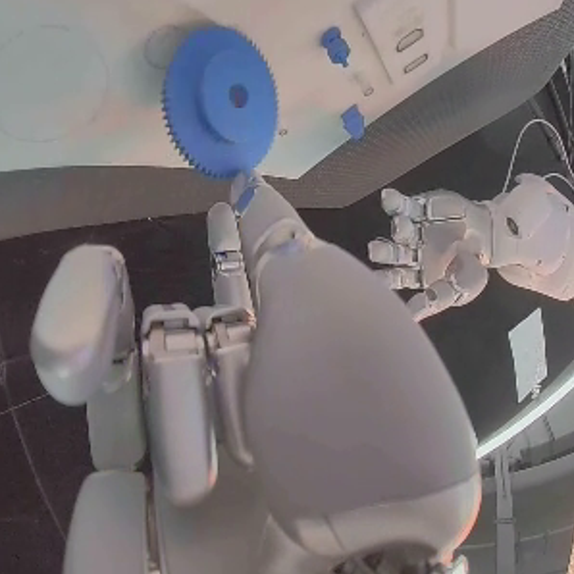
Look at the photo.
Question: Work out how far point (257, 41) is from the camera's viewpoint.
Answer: 12.5 centimeters

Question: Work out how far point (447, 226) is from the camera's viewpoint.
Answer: 24.1 centimeters

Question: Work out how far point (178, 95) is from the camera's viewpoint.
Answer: 9.5 centimeters

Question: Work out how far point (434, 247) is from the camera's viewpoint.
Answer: 25.4 centimeters

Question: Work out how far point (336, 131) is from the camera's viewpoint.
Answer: 27.8 centimeters

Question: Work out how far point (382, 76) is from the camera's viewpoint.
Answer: 20.2 centimeters

